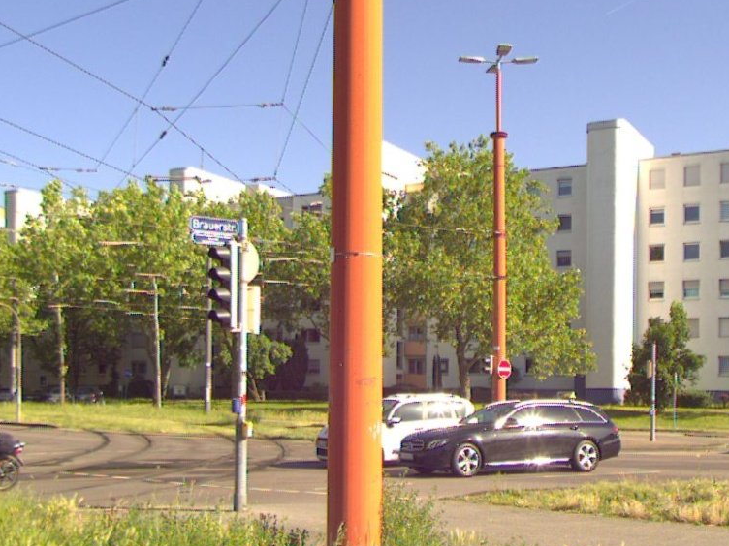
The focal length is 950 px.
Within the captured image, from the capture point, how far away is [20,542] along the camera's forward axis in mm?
7598

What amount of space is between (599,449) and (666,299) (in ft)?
142

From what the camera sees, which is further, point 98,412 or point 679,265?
point 679,265

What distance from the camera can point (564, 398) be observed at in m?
65.7

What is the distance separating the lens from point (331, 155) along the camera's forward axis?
7850 mm

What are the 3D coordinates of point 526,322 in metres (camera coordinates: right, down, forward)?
(9.14, 2.72, 53.00)

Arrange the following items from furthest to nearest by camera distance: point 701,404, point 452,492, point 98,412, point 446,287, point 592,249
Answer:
point 592,249, point 701,404, point 446,287, point 98,412, point 452,492

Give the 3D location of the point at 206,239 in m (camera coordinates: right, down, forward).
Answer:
(-2.08, -0.41, 12.98)

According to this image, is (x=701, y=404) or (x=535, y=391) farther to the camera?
(x=535, y=391)

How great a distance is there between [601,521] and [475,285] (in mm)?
39757

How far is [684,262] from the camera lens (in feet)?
234

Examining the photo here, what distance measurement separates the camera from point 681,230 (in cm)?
7192

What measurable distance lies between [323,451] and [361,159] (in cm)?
226

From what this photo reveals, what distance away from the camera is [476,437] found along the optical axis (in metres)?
18.9

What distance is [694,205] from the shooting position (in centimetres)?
7159

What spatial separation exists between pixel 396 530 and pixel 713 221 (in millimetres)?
69310

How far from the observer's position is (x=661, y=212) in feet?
239

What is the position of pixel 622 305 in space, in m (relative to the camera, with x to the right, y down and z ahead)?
(19.43, 2.34, 70.95)

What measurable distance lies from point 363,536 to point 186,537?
1431mm

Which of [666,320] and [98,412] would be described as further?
[666,320]

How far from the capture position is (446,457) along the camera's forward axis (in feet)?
62.5

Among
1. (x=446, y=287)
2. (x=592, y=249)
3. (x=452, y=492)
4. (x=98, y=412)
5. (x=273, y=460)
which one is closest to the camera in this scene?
(x=452, y=492)

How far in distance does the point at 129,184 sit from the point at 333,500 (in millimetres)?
59609
